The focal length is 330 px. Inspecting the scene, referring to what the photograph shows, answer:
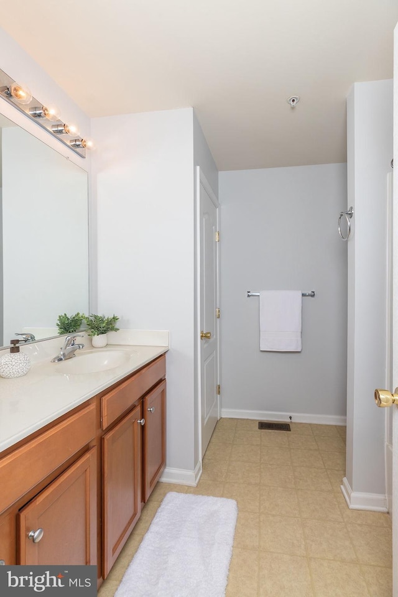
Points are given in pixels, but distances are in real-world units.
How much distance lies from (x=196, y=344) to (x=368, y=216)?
4.08 feet

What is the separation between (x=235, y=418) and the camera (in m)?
3.14

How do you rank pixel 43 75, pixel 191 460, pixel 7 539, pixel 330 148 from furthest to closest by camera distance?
pixel 330 148 > pixel 191 460 > pixel 43 75 > pixel 7 539

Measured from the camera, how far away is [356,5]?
1.31 m

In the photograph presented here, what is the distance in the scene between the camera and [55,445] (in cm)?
97

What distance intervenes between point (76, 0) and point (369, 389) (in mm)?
2265

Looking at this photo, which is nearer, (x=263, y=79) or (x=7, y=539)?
(x=7, y=539)

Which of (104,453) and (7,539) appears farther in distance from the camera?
(104,453)

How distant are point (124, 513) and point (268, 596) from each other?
66cm

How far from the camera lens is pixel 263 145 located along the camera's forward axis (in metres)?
2.56

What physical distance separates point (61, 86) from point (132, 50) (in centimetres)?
53

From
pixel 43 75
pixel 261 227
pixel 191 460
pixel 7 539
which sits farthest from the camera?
pixel 261 227

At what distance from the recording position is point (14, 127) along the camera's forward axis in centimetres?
148

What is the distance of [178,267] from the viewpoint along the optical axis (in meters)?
2.04

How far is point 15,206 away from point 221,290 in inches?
79.7

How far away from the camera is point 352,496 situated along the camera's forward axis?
72.7 inches

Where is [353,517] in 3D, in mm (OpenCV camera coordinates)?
(839, 1191, 1768)

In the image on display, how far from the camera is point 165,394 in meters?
2.03

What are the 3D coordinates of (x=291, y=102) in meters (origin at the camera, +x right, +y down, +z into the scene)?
(0.56, -1.19, 1.97)

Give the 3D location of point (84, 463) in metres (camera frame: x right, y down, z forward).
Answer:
(-0.39, 0.57, 1.12)

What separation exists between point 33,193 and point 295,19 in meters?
1.42

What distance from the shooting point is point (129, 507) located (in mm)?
1476

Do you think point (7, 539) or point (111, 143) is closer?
point (7, 539)
